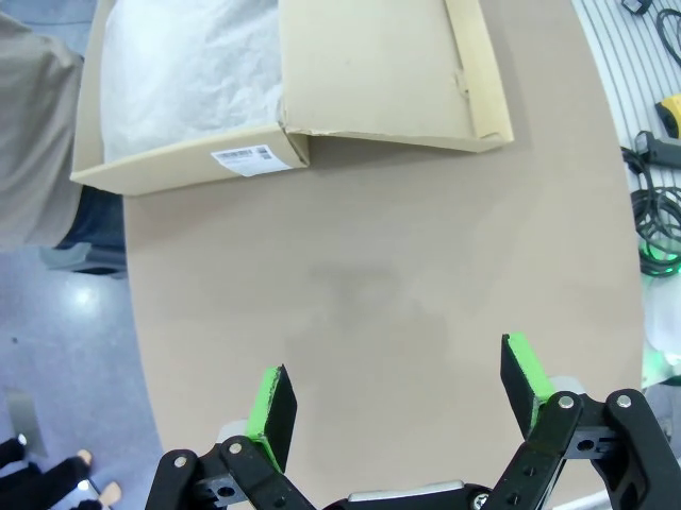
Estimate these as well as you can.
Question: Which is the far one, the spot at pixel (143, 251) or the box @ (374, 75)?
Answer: the spot at pixel (143, 251)

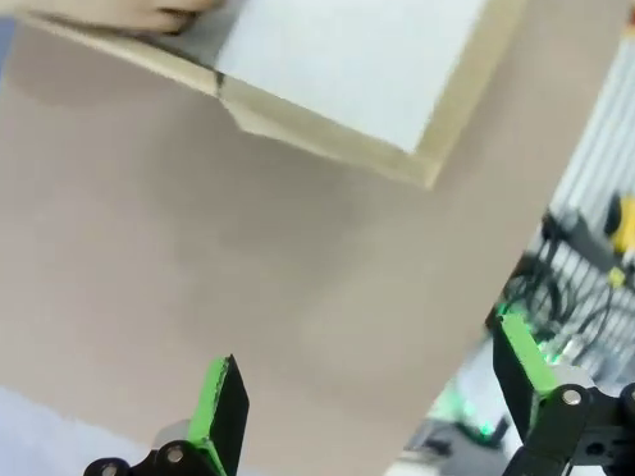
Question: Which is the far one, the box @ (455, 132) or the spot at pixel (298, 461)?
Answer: the spot at pixel (298, 461)

